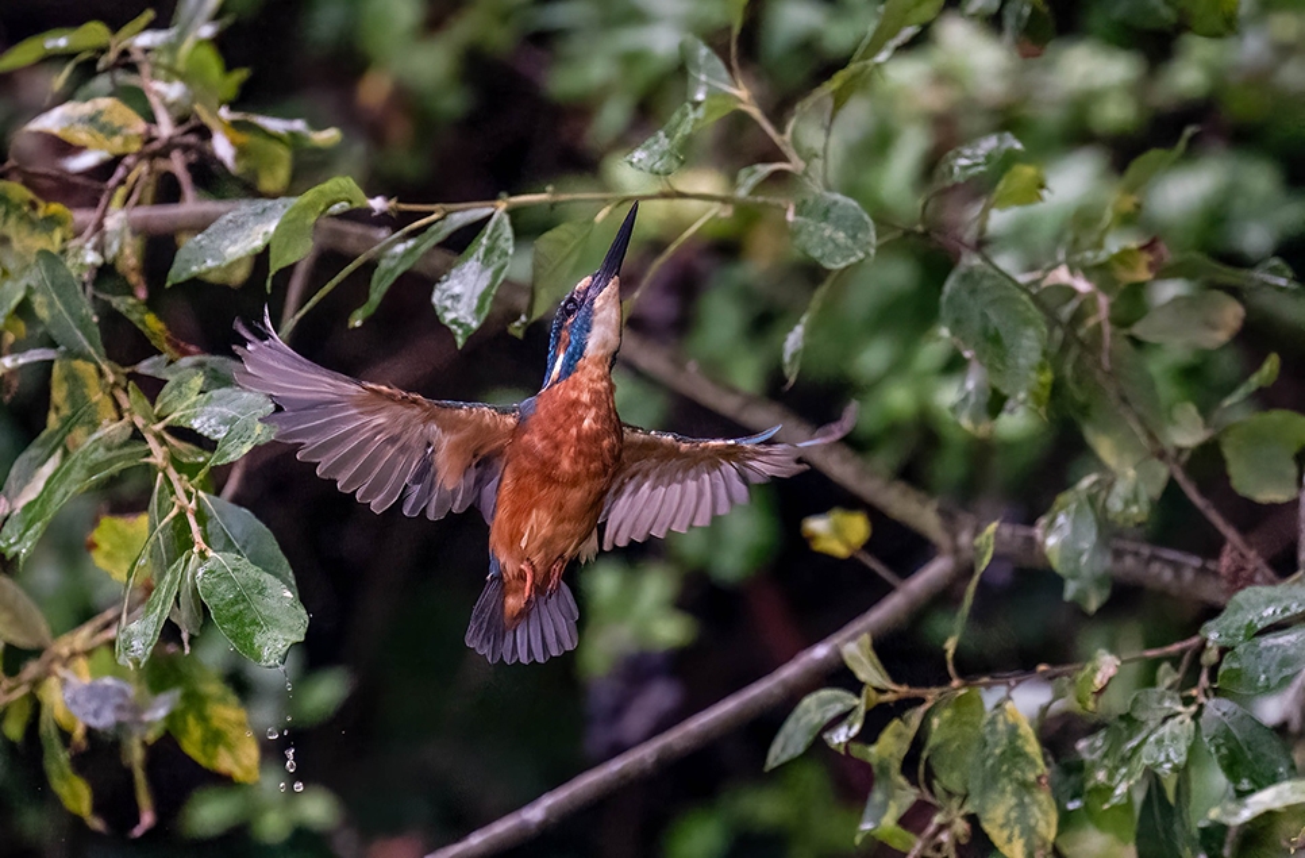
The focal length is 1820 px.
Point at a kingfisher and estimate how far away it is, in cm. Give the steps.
Location: (522, 462)
Edge pixels: (268, 419), (803, 468)
Apparent size = √((803 - 268)² + (468 - 419)²) = 537 px
True size ≈ 17.8 cm
Distance from the camera = focal length × true size / apparent size = 1820 × 17.8 / 537 = 60.3 cm
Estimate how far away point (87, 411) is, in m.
0.68
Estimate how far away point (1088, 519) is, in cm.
80.4
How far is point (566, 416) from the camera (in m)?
0.59
